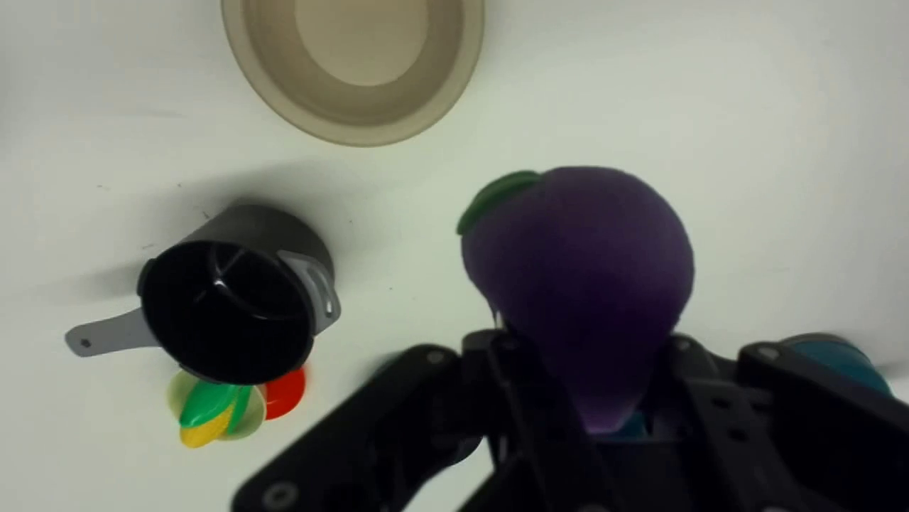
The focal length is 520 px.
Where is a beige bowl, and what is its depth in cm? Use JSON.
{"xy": [358, 65], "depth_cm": 35.8}
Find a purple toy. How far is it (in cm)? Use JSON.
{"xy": [579, 258], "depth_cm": 13.4}
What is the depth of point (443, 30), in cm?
33.8
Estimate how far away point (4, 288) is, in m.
0.425
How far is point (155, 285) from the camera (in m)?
0.344
